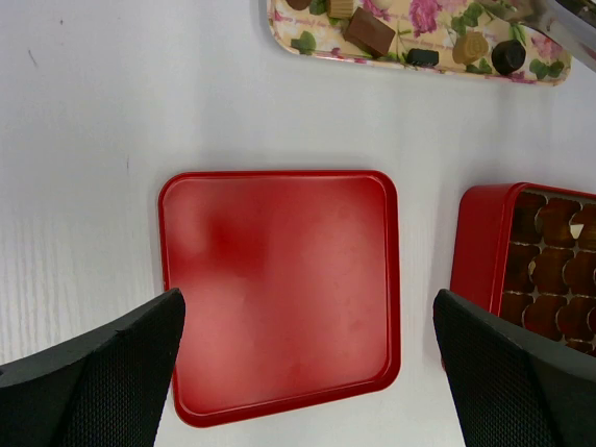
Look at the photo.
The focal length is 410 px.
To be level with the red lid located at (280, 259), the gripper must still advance 0.117 metres.
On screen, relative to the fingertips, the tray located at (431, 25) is higher.
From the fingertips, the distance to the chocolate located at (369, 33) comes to 0.246 metres.
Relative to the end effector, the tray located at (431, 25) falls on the right.
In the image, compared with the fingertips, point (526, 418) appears lower.
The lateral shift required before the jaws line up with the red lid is 0.024 metres left.
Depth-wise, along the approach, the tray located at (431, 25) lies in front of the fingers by 0.283 metres.
